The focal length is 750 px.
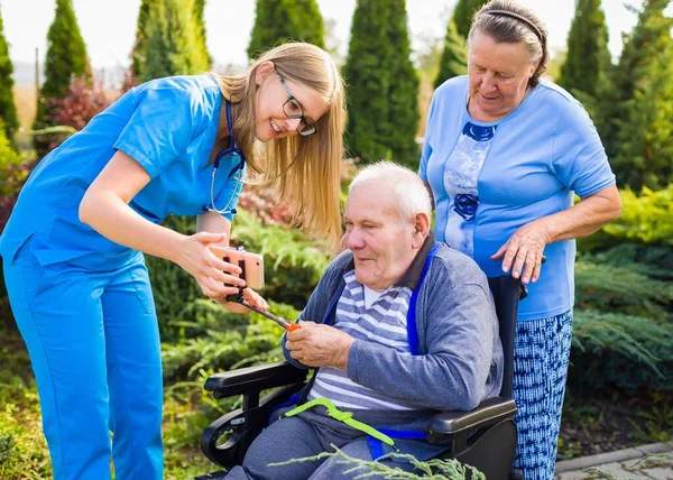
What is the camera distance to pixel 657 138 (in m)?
6.39

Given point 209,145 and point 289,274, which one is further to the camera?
point 289,274

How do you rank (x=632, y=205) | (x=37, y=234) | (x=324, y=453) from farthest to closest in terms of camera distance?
(x=632, y=205)
(x=37, y=234)
(x=324, y=453)

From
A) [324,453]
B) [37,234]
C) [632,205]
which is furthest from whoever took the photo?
[632,205]

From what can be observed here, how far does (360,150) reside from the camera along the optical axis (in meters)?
7.80

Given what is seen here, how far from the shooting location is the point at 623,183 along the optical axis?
21.7ft

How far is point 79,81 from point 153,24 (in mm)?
1098

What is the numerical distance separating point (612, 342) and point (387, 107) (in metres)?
4.50

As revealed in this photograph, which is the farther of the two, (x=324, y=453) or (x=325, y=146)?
(x=325, y=146)

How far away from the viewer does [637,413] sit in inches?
162

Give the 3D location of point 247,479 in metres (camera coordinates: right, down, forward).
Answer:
(-0.25, 0.66, 2.08)

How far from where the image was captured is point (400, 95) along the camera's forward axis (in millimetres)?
7895

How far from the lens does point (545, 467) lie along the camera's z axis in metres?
2.45

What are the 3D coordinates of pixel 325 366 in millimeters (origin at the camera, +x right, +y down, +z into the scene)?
(-31, 372, 2223)

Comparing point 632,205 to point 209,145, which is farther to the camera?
point 632,205

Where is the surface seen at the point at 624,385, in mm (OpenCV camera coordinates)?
(1573, 794, 4125)

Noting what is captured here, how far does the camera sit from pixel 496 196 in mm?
2312

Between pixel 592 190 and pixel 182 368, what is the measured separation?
2942 millimetres

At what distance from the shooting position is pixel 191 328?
477 cm

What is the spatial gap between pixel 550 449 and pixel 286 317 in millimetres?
1925

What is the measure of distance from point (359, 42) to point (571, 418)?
15.9 feet

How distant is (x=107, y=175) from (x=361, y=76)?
611cm

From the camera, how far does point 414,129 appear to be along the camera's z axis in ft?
26.7
